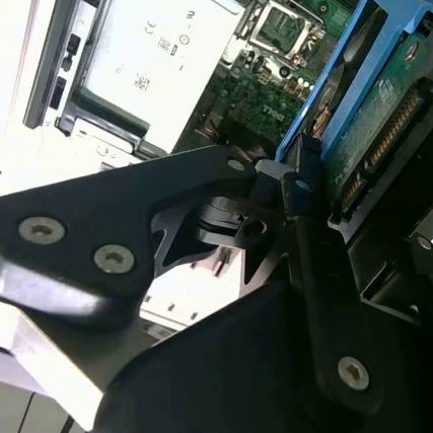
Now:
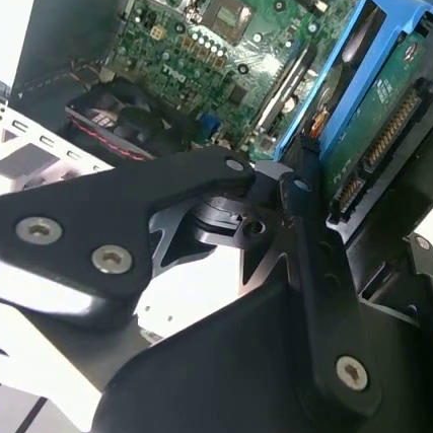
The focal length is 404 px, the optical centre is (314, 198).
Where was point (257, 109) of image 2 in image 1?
hidden
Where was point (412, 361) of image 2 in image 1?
on the gripper
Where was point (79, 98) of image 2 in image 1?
hidden
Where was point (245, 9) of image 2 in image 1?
hidden
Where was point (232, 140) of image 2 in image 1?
hidden
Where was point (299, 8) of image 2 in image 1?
hidden
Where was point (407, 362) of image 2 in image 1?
on the gripper
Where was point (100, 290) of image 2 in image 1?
on the gripper
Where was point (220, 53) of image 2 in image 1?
hidden
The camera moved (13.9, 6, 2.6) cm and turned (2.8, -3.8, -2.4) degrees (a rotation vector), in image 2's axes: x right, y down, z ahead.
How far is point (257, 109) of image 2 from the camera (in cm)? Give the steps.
Same point in image 1: hidden, so can't triangulate
Depth ≈ 44.8 cm
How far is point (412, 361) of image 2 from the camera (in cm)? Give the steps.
Same point in image 1: it moves with the camera, so can't triangulate
Depth ≈ 8.1 cm
